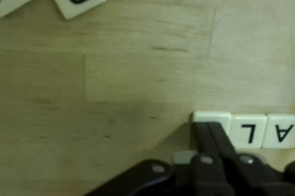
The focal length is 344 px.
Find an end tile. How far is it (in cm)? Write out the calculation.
Location: (212, 116)
Endpoints: (195, 111), (230, 124)
Size in the image = √((230 - 195)² + (124 - 111)²) = 37 px
Physical size ≈ 1.9 cm
Distance = focal length · physical size / size in the image = 344 · 1.9 / 37 = 17.7 cm
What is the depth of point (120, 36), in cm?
15.0
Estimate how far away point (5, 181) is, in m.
0.18
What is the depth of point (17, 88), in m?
0.16
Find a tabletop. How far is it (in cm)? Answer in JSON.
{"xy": [130, 76], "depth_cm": 15.9}
